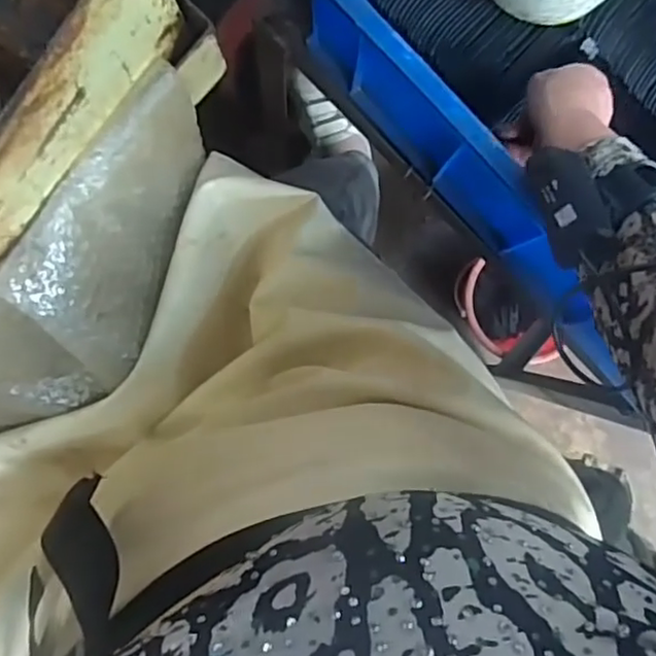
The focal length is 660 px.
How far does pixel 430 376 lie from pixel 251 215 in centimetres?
25.6

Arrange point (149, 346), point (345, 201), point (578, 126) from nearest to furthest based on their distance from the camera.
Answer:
point (578, 126)
point (149, 346)
point (345, 201)

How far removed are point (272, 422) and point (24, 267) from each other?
0.662ft

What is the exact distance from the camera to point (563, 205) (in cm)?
35.3

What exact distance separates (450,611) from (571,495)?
22.7 centimetres

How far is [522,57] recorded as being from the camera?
570 millimetres

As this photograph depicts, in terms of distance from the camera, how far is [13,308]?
47.7cm

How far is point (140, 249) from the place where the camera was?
529mm

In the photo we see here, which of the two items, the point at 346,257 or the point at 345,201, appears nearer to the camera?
the point at 346,257

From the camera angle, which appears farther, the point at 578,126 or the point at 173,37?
the point at 173,37

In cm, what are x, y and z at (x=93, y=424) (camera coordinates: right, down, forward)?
(-18.8, 7.8, 54.9)

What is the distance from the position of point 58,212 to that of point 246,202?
16.6 cm

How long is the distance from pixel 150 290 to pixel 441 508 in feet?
1.286

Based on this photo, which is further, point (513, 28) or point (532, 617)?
point (513, 28)

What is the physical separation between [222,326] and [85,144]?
0.598ft

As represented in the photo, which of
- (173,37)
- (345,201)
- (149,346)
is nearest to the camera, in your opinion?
(173,37)

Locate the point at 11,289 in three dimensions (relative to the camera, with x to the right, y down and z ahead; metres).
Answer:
(-0.213, -0.026, 0.464)

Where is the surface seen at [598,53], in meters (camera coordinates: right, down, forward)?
(0.247, -0.250, 0.576)

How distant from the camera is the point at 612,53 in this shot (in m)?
0.575

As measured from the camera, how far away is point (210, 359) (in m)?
0.567

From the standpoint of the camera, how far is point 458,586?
171mm

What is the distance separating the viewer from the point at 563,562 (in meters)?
0.186

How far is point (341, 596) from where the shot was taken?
0.173m
